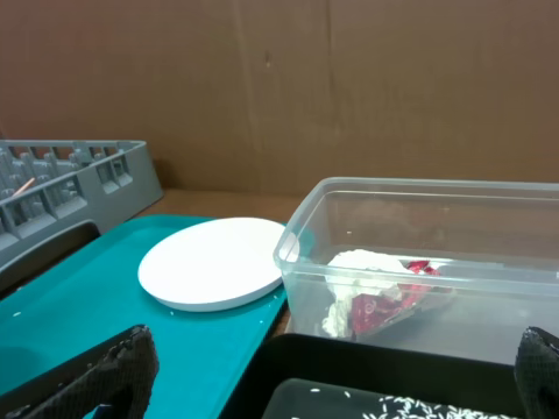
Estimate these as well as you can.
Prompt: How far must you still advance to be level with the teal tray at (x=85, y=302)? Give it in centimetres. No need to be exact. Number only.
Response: 26

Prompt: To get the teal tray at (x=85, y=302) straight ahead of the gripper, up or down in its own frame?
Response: down

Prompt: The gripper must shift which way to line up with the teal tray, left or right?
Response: left

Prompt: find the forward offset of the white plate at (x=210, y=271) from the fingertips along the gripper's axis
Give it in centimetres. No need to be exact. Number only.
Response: 30

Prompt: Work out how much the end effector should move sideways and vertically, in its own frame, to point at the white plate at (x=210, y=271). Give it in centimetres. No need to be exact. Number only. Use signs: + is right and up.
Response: (-15, -18)

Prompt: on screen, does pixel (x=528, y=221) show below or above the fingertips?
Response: above

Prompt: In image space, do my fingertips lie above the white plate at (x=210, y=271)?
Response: no

